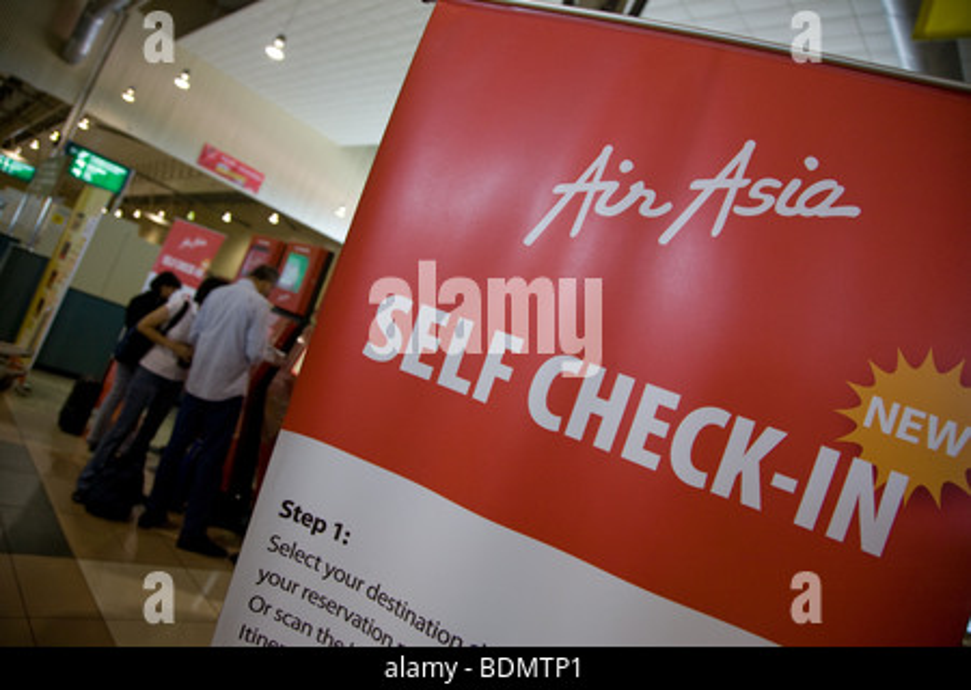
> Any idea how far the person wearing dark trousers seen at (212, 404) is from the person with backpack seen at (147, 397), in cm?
54.8
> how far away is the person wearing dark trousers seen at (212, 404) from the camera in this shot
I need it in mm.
3471
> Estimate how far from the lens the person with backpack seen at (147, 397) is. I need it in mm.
3725
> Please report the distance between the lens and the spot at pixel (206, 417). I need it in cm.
349.2
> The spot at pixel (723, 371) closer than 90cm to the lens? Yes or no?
No.
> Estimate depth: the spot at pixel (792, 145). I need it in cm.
165.9
